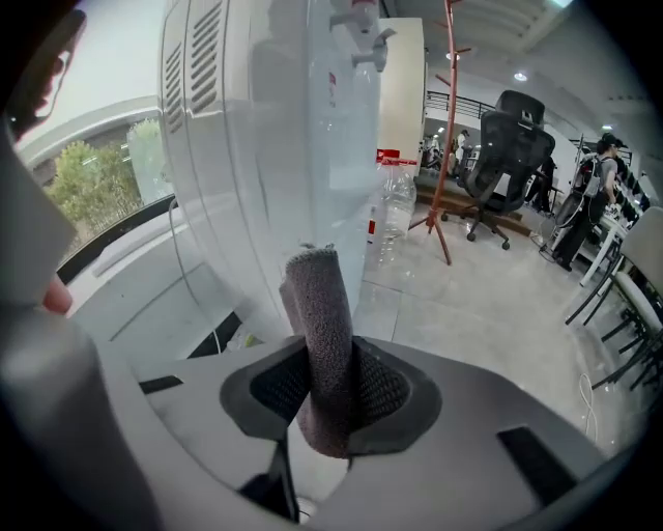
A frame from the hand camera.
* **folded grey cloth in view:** Yes.
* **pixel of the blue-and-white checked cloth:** No blue-and-white checked cloth in this image.
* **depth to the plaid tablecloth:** Not in the image.
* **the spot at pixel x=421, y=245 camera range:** 37.3 inches.
